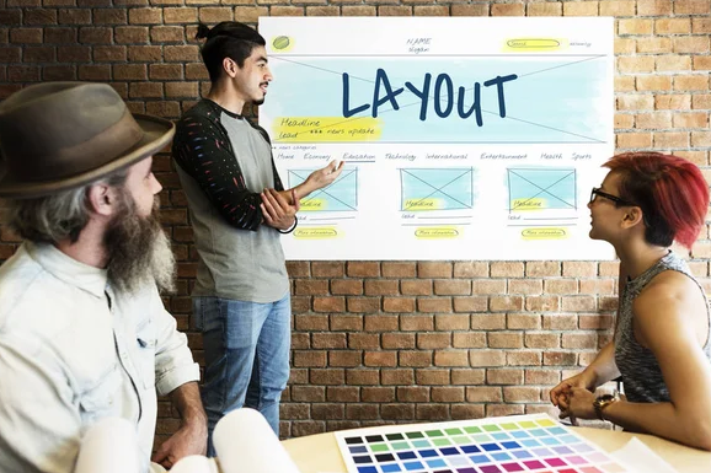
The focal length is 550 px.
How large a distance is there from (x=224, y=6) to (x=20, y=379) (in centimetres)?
225

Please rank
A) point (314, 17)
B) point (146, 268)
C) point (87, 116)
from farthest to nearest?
point (314, 17) > point (146, 268) > point (87, 116)

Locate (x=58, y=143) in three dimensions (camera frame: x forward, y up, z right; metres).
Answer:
(1.05, 0.18, -0.56)

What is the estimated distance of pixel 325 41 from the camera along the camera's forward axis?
2749 mm

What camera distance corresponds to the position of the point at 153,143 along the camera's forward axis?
3.81 ft

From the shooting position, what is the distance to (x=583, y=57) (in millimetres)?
2764

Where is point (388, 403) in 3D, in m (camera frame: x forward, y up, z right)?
(2.83, -0.86, 0.17)

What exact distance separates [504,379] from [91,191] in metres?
2.28

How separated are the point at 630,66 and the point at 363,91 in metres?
1.34

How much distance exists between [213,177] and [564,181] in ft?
5.78

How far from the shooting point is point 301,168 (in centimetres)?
278

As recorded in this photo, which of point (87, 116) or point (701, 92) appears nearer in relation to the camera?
point (87, 116)

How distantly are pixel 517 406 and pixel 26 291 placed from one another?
2.43 meters

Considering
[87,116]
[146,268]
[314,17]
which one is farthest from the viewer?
[314,17]

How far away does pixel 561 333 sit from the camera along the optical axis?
280cm

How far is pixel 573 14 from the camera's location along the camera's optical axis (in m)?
2.75

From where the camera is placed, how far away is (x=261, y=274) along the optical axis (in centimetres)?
216

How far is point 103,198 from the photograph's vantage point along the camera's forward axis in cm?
118

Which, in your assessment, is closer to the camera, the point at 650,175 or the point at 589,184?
the point at 650,175

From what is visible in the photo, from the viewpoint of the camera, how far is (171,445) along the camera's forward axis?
1307mm

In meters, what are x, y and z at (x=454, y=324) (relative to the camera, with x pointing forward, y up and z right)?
(2.81, -0.45, 0.51)

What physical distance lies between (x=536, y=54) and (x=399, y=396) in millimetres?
1872

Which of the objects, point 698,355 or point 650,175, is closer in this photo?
point 698,355
